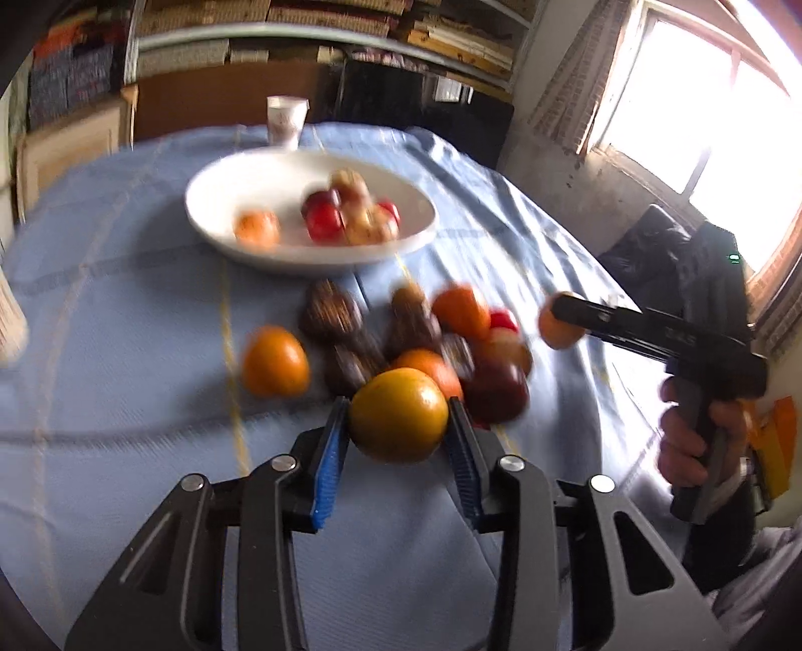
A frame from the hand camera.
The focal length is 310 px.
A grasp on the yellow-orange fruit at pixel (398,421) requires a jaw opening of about 35mm.
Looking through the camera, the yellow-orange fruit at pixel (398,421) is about 98mm away.
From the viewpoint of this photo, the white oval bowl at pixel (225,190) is 274mm away.
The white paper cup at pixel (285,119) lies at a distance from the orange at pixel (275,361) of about 456mm.
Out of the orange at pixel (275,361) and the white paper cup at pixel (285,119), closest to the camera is the orange.
